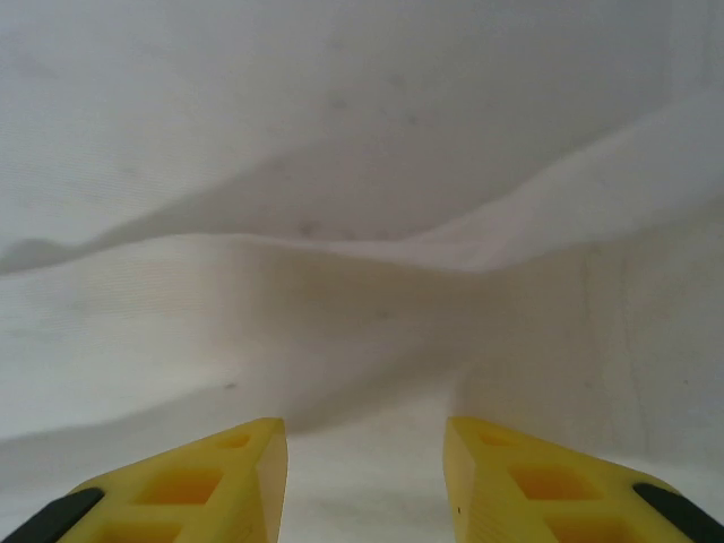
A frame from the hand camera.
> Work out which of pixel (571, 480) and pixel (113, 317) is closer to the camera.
pixel (571, 480)
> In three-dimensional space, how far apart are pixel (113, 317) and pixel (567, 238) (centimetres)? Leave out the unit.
11.3
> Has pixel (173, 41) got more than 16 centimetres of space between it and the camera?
no
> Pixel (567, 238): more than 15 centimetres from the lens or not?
no
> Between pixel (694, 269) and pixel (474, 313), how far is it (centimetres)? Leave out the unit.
4.1
